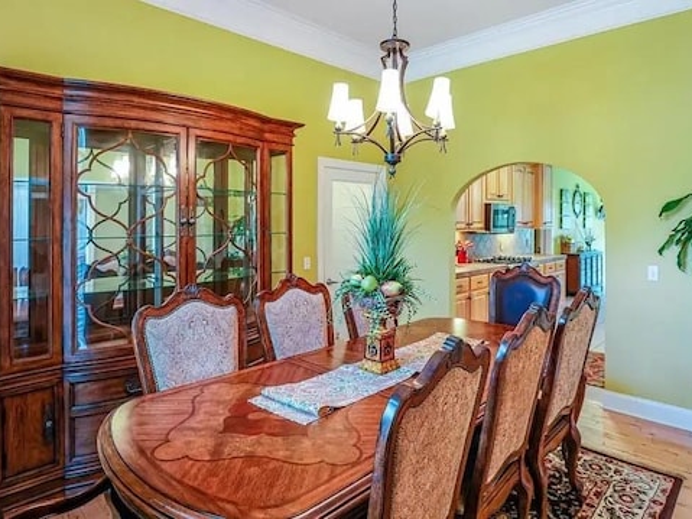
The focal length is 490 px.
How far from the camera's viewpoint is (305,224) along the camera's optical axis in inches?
172

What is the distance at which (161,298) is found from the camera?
3091mm

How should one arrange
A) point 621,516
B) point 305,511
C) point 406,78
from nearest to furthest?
1. point 305,511
2. point 621,516
3. point 406,78

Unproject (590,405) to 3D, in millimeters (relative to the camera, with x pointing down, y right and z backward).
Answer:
(1183, 1982, -3865)

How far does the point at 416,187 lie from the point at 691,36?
257cm

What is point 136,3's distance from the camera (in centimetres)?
331

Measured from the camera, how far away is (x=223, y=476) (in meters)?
1.28

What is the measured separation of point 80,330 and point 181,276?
0.61 meters

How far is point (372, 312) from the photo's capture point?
2.16m

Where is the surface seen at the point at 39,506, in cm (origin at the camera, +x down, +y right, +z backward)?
(74, -92, -154)

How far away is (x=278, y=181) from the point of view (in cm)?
371

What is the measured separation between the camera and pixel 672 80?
11.1 feet

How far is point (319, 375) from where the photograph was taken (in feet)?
7.05

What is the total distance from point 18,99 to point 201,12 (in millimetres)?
1580

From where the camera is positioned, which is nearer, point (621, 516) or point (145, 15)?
point (621, 516)

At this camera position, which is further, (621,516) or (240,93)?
(240,93)

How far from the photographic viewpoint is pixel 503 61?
4277mm

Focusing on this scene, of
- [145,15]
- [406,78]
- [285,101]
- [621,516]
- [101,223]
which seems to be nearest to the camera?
[621,516]

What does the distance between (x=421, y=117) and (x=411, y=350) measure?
10.0 feet

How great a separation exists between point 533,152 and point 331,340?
2.50 metres

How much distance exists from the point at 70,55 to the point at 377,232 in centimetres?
232

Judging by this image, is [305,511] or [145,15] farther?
[145,15]

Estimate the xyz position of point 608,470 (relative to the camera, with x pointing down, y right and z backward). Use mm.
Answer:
(1246, 1554, -2808)
